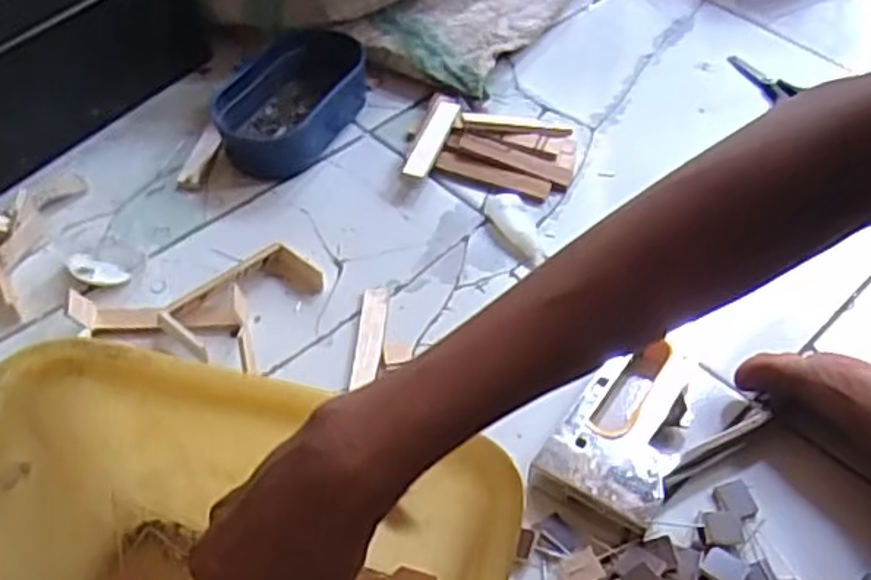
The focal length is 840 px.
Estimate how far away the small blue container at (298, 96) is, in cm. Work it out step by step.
Edge pixels: (353, 38), (232, 165)
Real span ≈ 14.8 cm
Apparent span = √((353 − 232)² + (165 − 38)²) = 175 px
Distance = focal length × real span / apparent span = 840 × 14.8 / 175 = 71.0 cm
